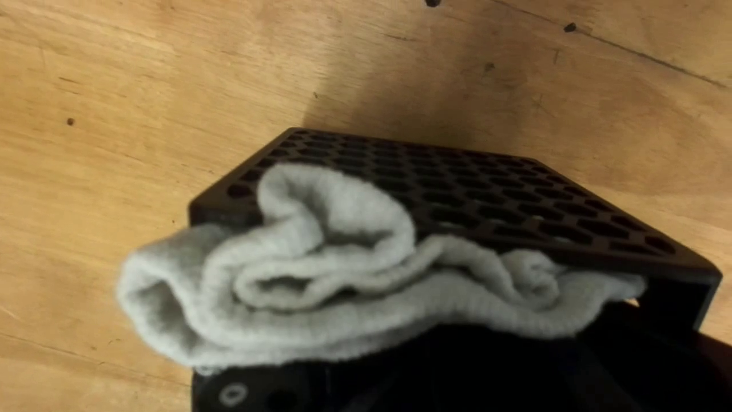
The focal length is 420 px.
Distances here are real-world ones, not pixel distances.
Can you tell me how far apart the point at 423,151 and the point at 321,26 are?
9.4cm

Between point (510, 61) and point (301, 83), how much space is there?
0.120 metres

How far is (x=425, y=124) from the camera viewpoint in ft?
0.818

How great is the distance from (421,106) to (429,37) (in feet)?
0.125

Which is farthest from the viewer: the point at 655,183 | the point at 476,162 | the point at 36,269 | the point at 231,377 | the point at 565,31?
the point at 36,269

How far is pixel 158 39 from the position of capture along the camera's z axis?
240 mm

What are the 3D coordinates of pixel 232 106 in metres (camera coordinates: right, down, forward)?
(-0.080, -0.061, 0.250)

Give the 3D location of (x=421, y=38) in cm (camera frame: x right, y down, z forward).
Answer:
(3.0, -9.6, 23.6)

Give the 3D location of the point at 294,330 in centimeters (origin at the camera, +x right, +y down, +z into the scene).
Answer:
(-1.3, 2.3, 7.8)

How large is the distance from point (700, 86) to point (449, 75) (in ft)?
0.469

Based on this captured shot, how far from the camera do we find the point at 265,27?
9.33 inches

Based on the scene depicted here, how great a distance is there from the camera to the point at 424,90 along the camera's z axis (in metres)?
0.244

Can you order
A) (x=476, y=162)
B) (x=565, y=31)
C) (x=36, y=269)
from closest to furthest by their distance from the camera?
1. (x=476, y=162)
2. (x=565, y=31)
3. (x=36, y=269)

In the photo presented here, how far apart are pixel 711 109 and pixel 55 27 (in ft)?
1.247

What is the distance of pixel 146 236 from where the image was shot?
275mm

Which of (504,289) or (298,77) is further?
(298,77)

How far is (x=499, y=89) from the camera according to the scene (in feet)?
0.796

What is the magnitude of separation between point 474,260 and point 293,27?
0.197 metres

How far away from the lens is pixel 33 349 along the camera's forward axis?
302 mm

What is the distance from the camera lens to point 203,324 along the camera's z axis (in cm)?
7.6

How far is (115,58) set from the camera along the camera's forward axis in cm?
24.4

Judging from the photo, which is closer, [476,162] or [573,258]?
[573,258]

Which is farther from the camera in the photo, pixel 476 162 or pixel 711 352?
pixel 476 162
